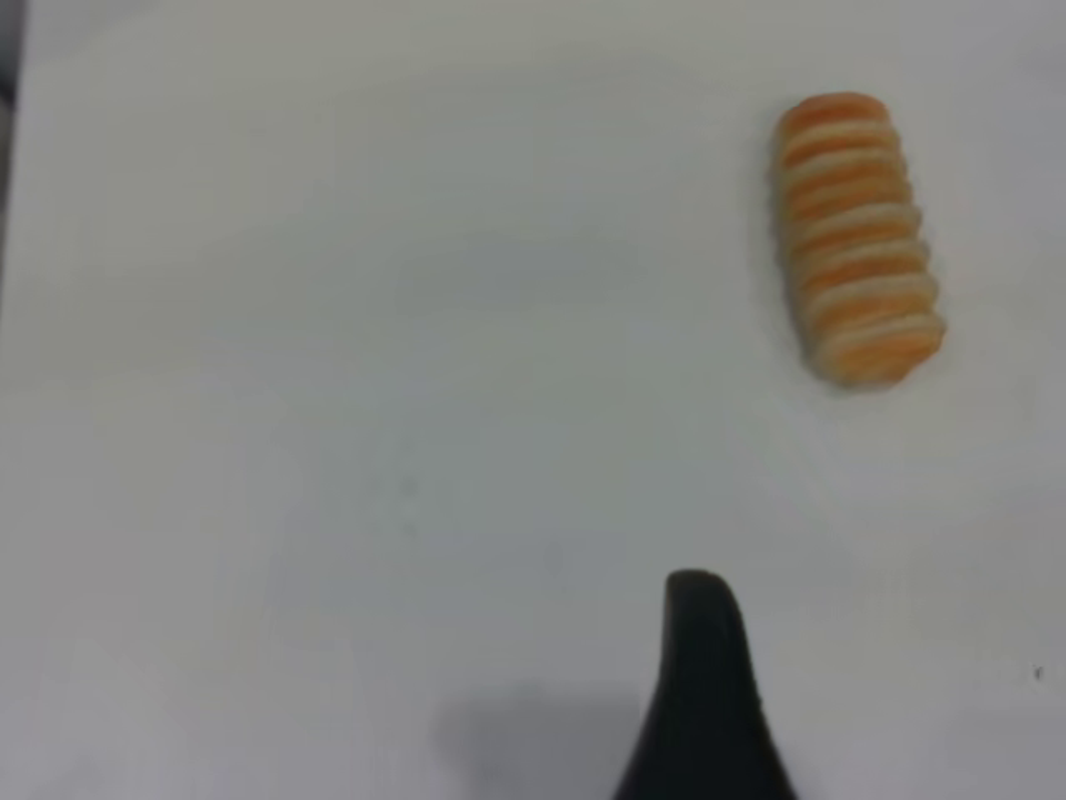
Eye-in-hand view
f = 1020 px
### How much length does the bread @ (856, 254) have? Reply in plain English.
A ruler laid along the bread @ (856, 254) would read about 148 mm.

